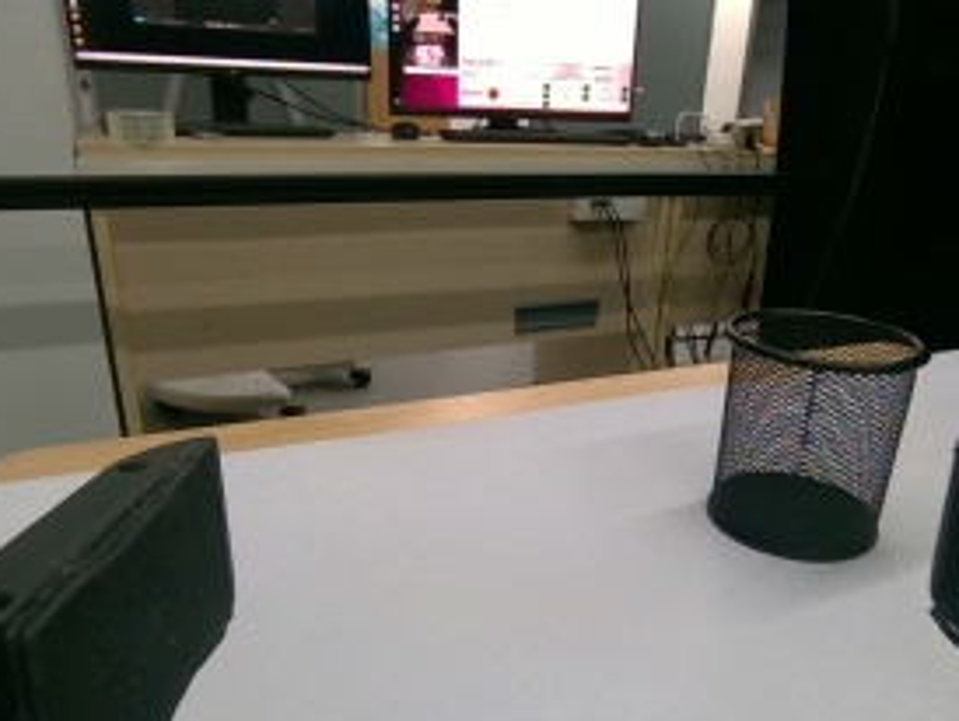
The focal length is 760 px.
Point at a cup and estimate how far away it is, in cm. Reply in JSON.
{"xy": [824, 365], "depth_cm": 31.5}
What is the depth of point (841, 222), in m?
1.469
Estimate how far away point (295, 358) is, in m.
1.516
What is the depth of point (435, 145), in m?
1.524
